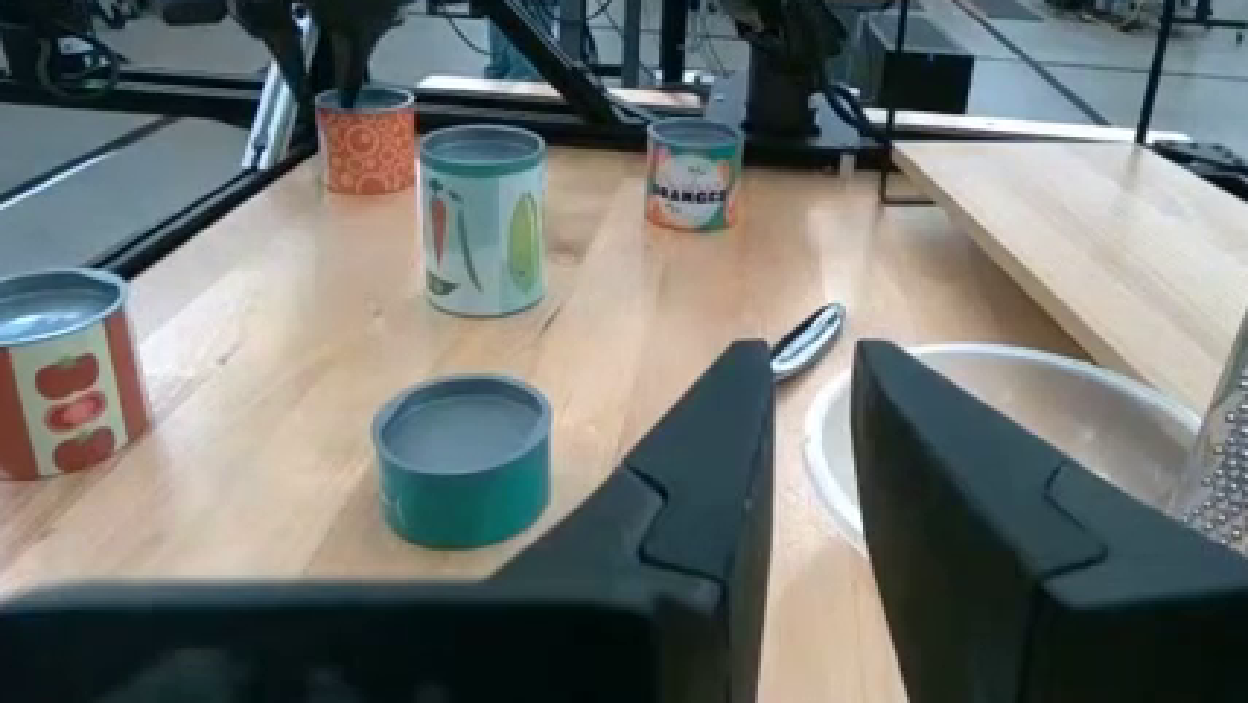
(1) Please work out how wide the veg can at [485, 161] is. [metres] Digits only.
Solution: 0.060
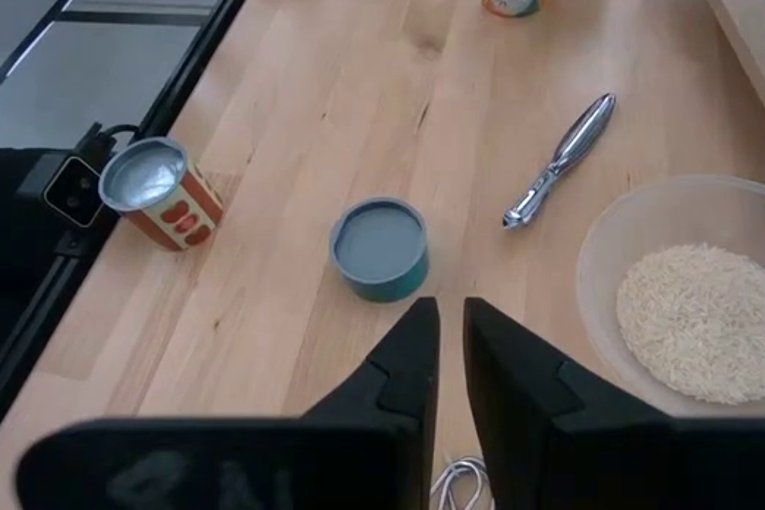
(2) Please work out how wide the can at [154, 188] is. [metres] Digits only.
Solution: 0.059
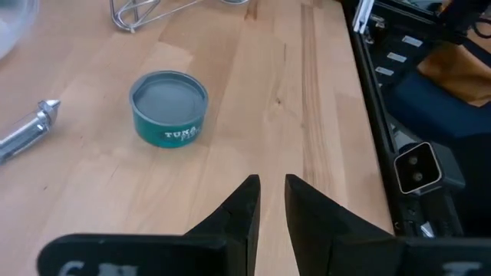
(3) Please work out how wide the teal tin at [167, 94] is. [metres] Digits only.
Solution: 0.059
